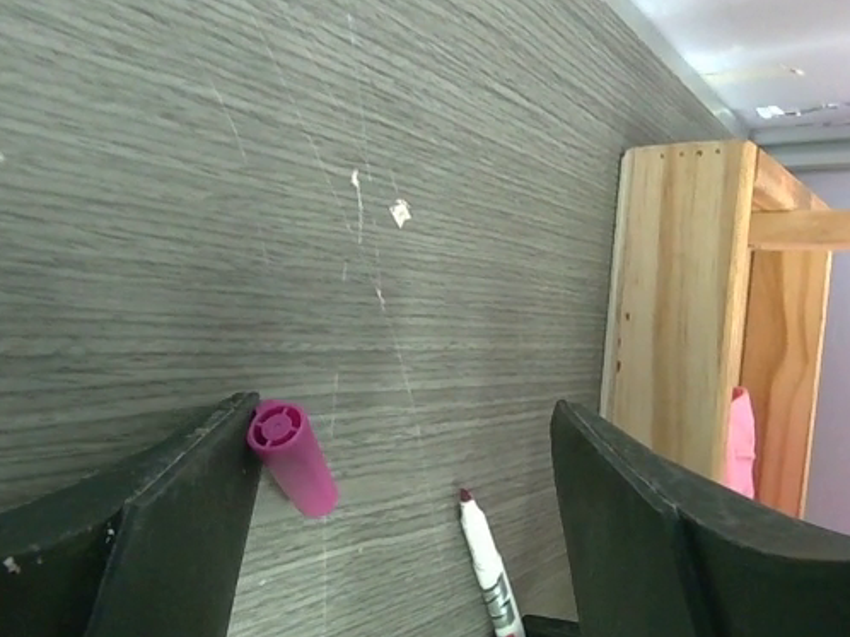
Of the magenta cap at pixel (282, 438) and the wooden rack, which is a longer way from the camera?
[A] the magenta cap [B] the wooden rack
B

The magenta cap at pixel (282, 438) — how wide is it in reality? [centimetres]
1.2 centimetres

